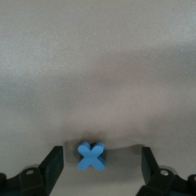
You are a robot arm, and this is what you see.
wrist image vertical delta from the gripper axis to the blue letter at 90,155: up: 1 cm
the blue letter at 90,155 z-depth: 15 cm
